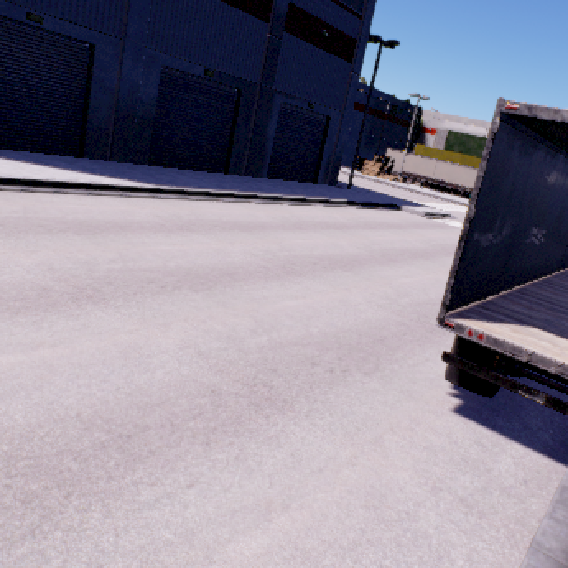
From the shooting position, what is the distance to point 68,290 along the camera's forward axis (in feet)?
28.9

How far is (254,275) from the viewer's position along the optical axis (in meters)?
11.6

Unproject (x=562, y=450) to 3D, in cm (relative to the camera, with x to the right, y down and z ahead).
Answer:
(363, 216, 648)

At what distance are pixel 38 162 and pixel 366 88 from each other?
56.3 metres

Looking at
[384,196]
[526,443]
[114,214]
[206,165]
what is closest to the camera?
[526,443]

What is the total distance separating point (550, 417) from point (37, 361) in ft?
22.5

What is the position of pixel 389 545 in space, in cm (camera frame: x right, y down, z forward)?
(92, 221, 445)

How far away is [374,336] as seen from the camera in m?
9.31

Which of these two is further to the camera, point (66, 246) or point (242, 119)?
point (242, 119)

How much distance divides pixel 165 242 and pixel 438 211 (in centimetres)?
2542

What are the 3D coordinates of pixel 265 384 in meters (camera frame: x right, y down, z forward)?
(-0.18, 1.27, 6.88)

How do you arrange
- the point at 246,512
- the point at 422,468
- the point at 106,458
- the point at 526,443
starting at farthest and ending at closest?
the point at 526,443, the point at 422,468, the point at 106,458, the point at 246,512

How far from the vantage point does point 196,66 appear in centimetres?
2488

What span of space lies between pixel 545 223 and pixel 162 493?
8.32m

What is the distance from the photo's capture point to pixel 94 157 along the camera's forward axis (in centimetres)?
2281

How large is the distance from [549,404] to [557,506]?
1.16 m

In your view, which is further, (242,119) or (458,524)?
(242,119)

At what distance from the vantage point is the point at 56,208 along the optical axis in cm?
1411

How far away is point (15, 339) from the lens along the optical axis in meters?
6.92

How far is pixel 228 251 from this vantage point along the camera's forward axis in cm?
1329

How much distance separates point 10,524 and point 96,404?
1742 millimetres

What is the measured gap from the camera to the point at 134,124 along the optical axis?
23355mm

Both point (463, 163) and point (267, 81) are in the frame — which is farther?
point (463, 163)
